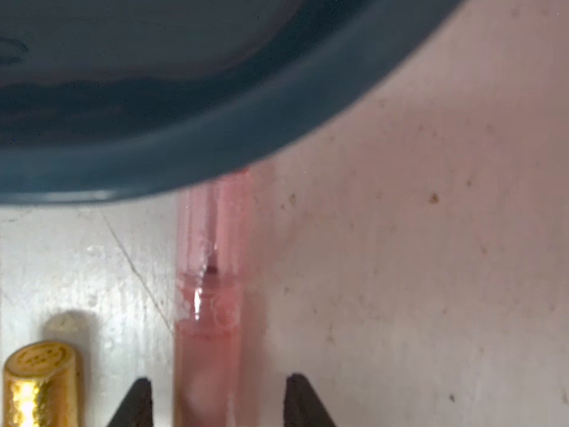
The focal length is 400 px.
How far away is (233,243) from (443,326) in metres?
0.059

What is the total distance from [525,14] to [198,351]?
10.8 cm

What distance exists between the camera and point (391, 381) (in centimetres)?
11.9

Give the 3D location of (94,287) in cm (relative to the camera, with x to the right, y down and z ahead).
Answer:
(-5.5, 2.0, 11.1)

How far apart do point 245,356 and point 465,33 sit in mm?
95

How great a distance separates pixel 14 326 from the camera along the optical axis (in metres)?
0.113

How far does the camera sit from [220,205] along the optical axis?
0.335 feet

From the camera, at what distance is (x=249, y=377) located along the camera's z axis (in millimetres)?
117

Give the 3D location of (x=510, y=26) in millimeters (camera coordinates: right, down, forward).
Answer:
(51, -41, 97)

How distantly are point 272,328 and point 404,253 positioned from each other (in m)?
0.039

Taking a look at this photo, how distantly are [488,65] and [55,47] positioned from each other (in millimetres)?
107

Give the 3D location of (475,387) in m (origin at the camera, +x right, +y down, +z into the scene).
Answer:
(0.049, 0.042, 0.120)

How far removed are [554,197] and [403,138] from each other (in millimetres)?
39

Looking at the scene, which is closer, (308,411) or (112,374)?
(308,411)

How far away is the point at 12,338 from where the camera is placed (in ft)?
0.373

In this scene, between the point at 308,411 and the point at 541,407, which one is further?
the point at 541,407

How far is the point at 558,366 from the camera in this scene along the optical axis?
4.71 inches

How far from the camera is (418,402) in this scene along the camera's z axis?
0.121 meters

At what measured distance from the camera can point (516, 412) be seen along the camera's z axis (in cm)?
12.2

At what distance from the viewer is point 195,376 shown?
0.106 m

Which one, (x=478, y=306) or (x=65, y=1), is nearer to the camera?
(x=65, y=1)
